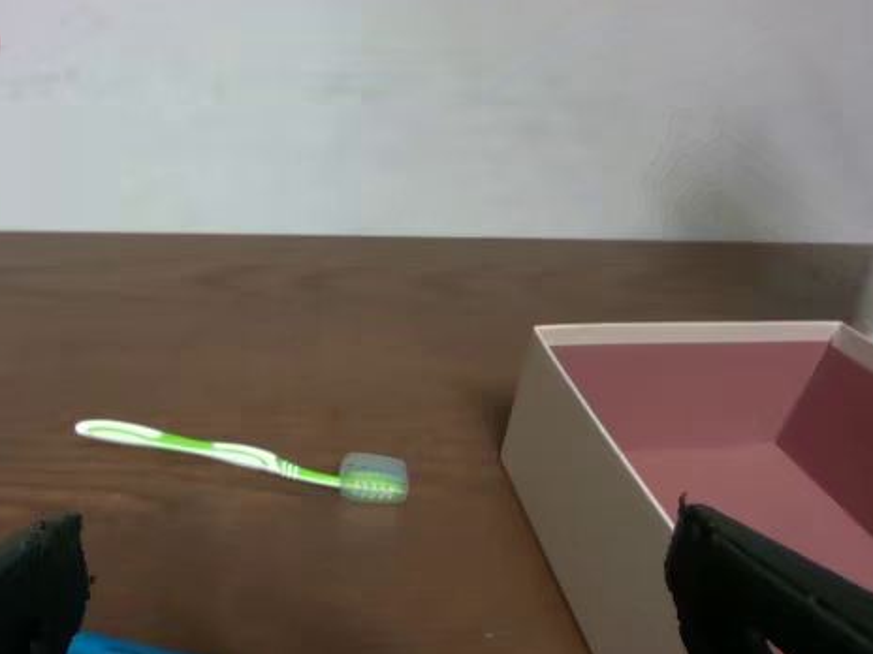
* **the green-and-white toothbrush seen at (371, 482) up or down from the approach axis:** down
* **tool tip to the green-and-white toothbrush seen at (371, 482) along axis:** 0.179 meters
